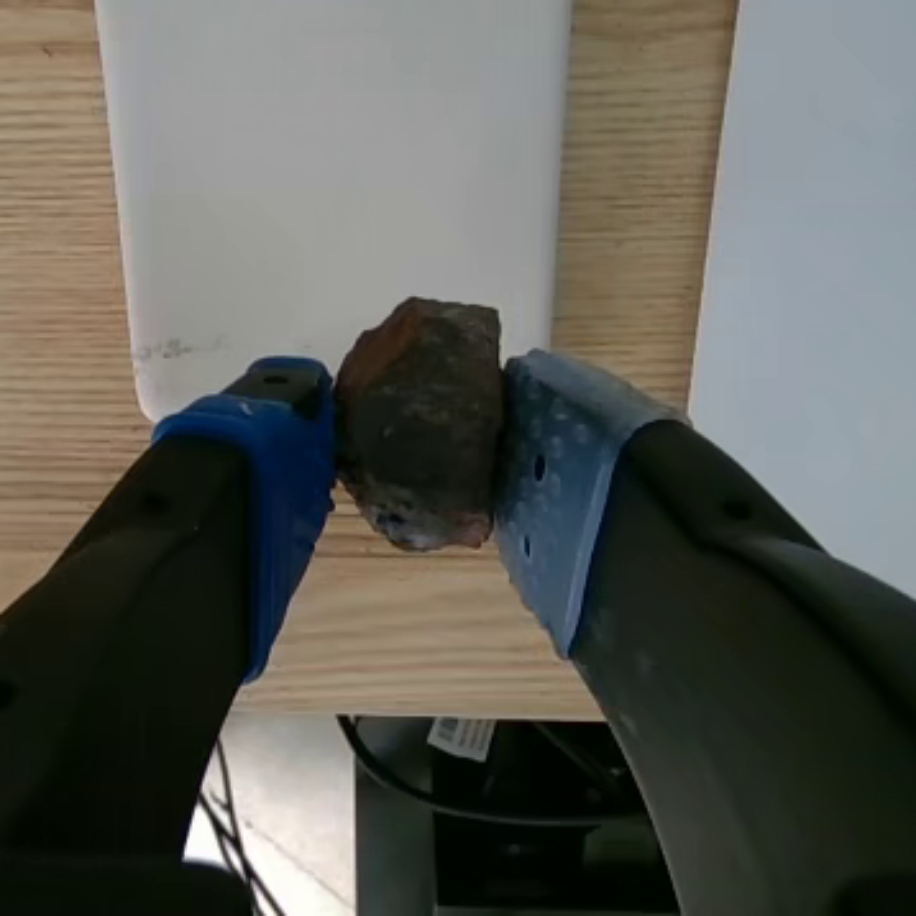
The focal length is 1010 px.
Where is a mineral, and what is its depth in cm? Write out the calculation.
Pixel: (423, 418)
Edge pixels: (420, 300), (420, 551)
Apparent span = 551 - 300 = 251 px
Actual span: about 3.3 cm
Depth = focal length * actual span / apparent span = 1010 * 3.3 / 251 = 13.3 cm
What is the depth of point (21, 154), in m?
0.15
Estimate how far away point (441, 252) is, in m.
0.14
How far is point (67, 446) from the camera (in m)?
0.17
